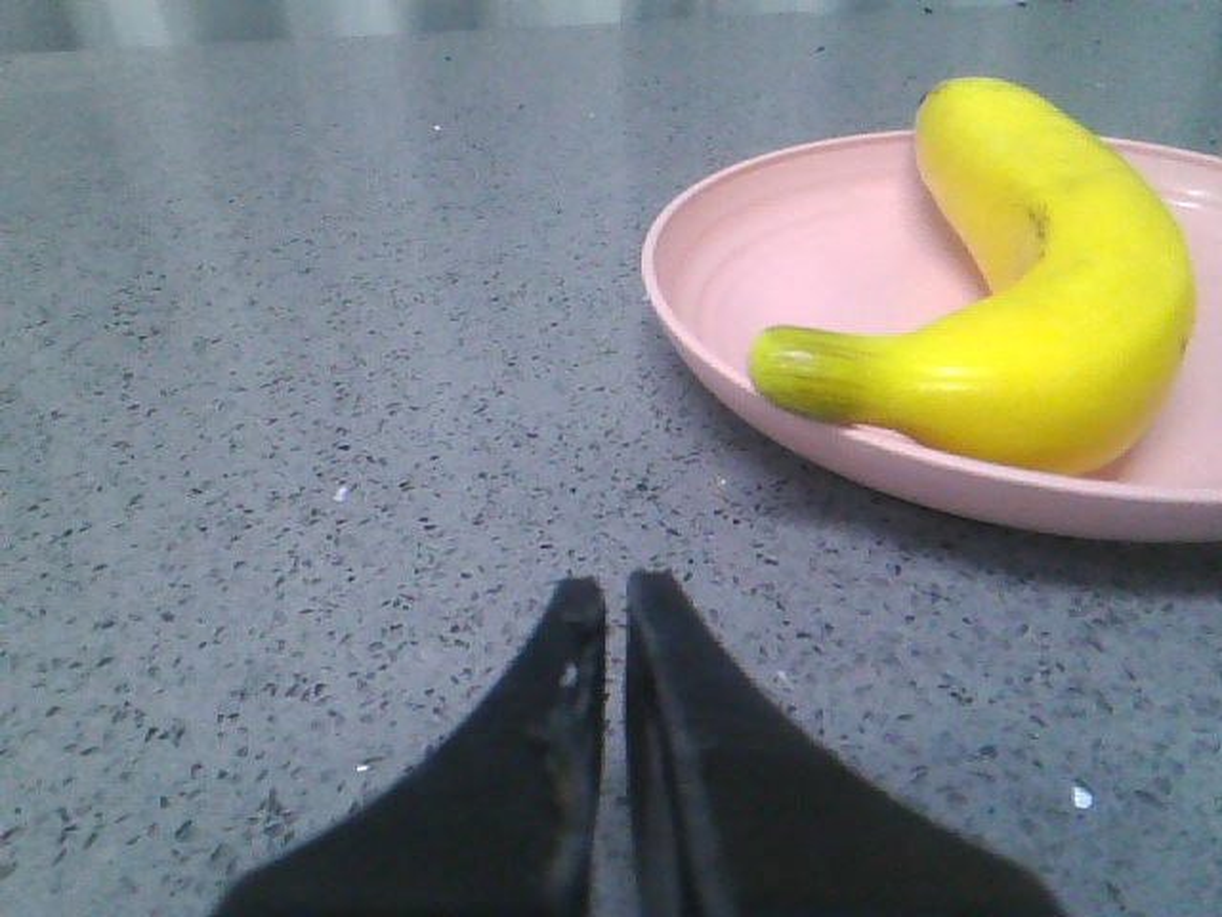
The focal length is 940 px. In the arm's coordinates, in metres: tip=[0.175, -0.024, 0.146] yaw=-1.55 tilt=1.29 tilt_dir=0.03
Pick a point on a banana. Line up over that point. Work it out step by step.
Banana: at (1045, 377)
Where the gripper would land: (600, 868)
Offset right in the image ≈ 0.083 m
Offset up in the image ≈ 0.075 m
Image right, in the arm's axes = (cos(yaw), sin(yaw)) = (cos(-1.55), sin(-1.55)) = (0.021, -1.000)
Image up, in the arm's axes = (-sin(yaw), cos(yaw)) = (1.000, 0.021)
Move = offset right × image right + offset up × image up = 0.083 × (0.021, -1.000) + 0.075 × (1.000, 0.021) = (0.077, -0.081) m
Target = tip + move = (0.175, -0.024) + (0.077, -0.081) = (0.252, -0.105) m
Distance to move = √(0.077² + (-0.081)²) = 0.112 m
Lined up before the move (within 0.02 m)? 0.112 ≥ 0.02, so no
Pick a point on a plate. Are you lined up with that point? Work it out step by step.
Plate: at (825, 234)
Where the gripper would land: (600, 868)
Offset right in the image ≈ 0.072 m
Offset up in the image ≈ 0.215 m
Image right, in the arm's axes = (cos(yaw), sin(yaw)) = (cos(-1.55), sin(-1.55)) = (0.021, -1.000)
Image up, in the arm's axes = (-sin(yaw), cos(yaw)) = (1.000, 0.021)
Move = offset right × image right + offset up × image up = 0.072 × (0.021, -1.000) + 0.215 × (1.000, 0.021) = (0.217, -0.067) m
Target = tip + move = (0.175, -0.024) + (0.217, -0.067) = (0.392, -0.091) m
Distance to move = √(0.217² + (-0.067)²) = 0.227 m
Lined up (within 0.02 m)? 0.227 ≥ 0.02, so no
